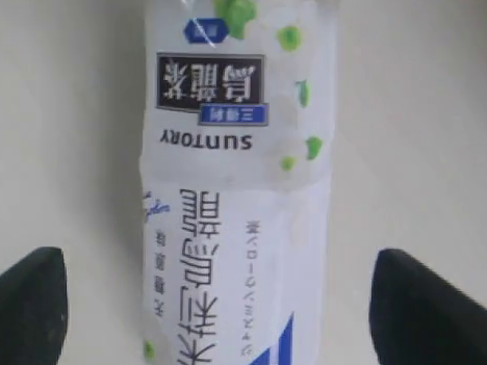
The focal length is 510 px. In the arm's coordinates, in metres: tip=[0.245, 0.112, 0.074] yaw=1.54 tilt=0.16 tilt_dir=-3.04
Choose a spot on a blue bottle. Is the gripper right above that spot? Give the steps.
Blue bottle: at (235, 196)
Spot straight below the gripper: (216, 238)
Offset right in the image ~ 0.006 m
Offset up in the image ~ 0.013 m
Image right, in the arm's axes = (cos(yaw), sin(yaw)) = (cos(1.54), sin(1.54)) = (0.031, 1.000)
Image up, in the arm's axes = (-sin(yaw), cos(yaw)) = (-1.000, 0.031)
Move = offset right * image right + offset up * image up = 0.006 * (0.031, 1.000) + 0.013 * (-1.000, 0.031) = (-0.013, 0.006) m
Target = tip + move = (0.245, 0.112) + (-0.013, 0.006) = (0.232, 0.118) m
Length of the move = sqrt((-0.013)**2 + 0.006**2) = 0.014 m
Lined up (within 0.02 m)? 0.014 < 0.02, so yes
